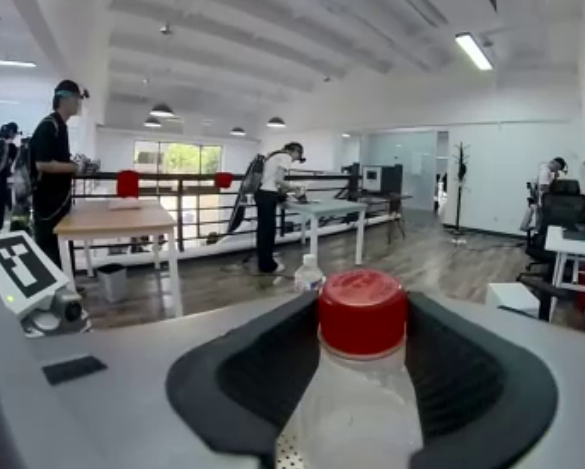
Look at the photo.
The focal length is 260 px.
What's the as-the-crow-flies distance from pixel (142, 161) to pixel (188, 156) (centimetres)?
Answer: roughly 126.2 centimetres
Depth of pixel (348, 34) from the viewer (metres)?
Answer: Its depth is about 3.647 metres.
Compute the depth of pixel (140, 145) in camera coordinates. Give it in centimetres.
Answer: It's roughly 630.4 centimetres from the lens.
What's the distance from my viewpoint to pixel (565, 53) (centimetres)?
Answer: Looks like 175.7 centimetres.
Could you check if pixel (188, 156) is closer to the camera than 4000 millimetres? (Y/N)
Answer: N
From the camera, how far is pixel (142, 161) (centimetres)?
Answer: Approximately 636.9 centimetres.
